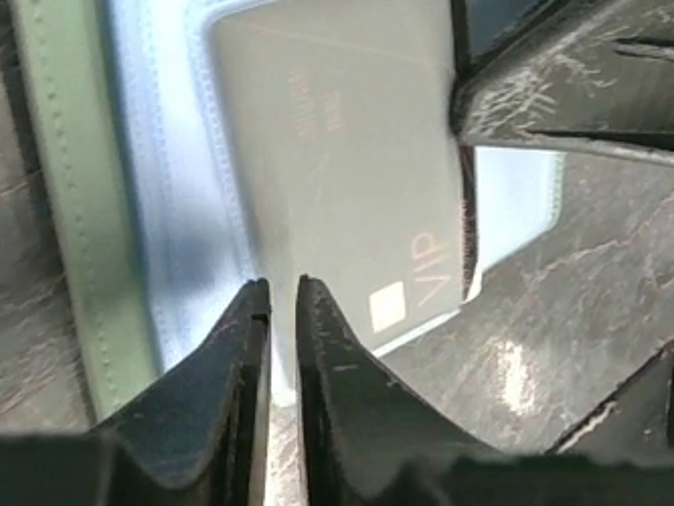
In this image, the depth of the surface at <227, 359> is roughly 10.5 centimetres.
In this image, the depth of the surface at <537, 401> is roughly 27.8 centimetres.
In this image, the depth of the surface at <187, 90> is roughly 13.3 centimetres.
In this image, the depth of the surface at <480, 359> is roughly 24.4 centimetres.
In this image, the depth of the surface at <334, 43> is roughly 15.2 centimetres.
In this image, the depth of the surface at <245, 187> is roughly 14.8 centimetres.
